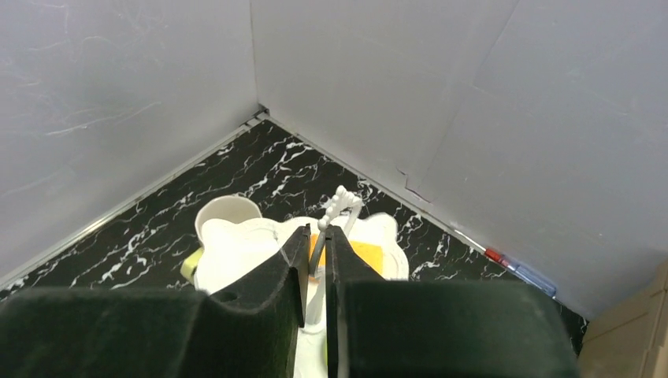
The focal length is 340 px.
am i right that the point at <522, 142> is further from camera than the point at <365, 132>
No

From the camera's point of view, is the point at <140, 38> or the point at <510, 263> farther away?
The point at <510, 263>

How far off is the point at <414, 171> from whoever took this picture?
61.4 cm

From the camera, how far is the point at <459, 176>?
56.3 cm

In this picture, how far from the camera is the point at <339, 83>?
60.4 cm

